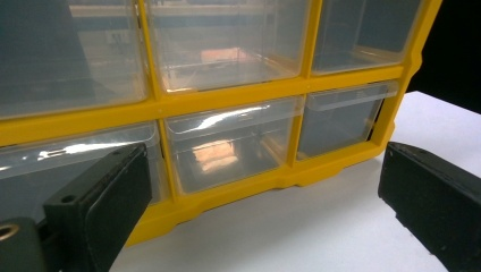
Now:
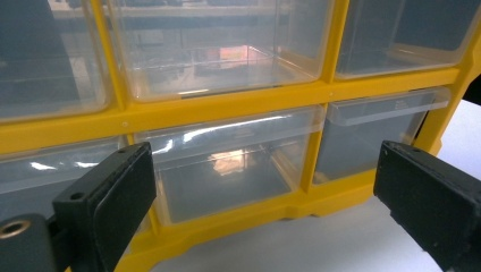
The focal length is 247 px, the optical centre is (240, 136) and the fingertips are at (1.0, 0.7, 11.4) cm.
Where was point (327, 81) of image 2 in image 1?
[305, 76]
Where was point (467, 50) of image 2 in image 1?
[408, 52]
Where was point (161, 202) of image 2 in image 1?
[177, 177]
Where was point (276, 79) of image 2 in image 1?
[265, 76]
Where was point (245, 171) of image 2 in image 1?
[243, 150]
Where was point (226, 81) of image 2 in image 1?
[227, 77]
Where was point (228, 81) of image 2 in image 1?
[229, 77]
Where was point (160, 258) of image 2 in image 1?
[178, 221]
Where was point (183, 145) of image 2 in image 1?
[200, 126]
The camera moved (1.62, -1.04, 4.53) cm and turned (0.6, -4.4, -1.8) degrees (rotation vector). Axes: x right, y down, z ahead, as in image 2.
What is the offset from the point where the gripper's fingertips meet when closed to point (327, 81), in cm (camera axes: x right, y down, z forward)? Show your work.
In image 1: (305, 76)
Lens distortion: small
Without the rotation = (305, 76) rotated by (-0.6, 4.4, 1.8) degrees = (327, 80)
Parallax in y = 80 - 81 = -1 px, too small to triangulate
Estimated depth ≈ 15.8 cm
Right of the camera = (x - centre x) × depth / focal length = (327 - 240) × 15.8 / 247 = 5.6 cm
Down from the camera = (y - centre y) × depth / focal length = (81 - 136) × 15.8 / 247 = -3.5 cm
Offset = (right, down, depth) - fingertips = (5.6, -3.5, 15.8) - (1.0, 0.7, 11.4) = (4.6, -4.2, 4.4) cm
If I closed now, would that point be between the fingertips? no
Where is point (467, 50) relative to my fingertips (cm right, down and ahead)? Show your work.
In image 1: (408, 52)
Lens distortion: small
Without the rotation = (408, 52) rotated by (-0.6, 4.4, 1.8) degrees = (439, 56)
Parallax in x = 439 - 467 = -28 px
Pixels from centre = 439 - 240 = 199 px
Depth = (focal length × move right - pixels from centre × move ahead) / parallax = (247 × 1.62 - 199 × 4.53) / (-28) = (400.14 - 901.47) / (-28) = -501.33 / (-28) = 17.9 cm
Right of the camera ≈ 16.6 cm
Down from the camera ≈ -6.3 cm
Offset = (right, down, depth) - fingertips = (16.6, -6.3, 17.9) - (1.0, 0.7, 11.4) = (15.6, -7.0, 6.5) cm
If I closed now, would that point be between the fingertips? no
